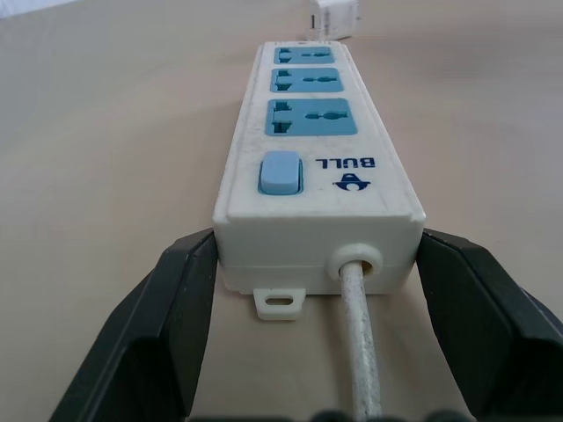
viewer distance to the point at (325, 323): 10.3 centimeters
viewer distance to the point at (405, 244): 9.2 centimeters
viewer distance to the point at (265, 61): 17.9 centimeters
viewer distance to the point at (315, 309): 10.7 centimeters
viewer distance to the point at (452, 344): 7.8 centimeters
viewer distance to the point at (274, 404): 8.9 centimeters
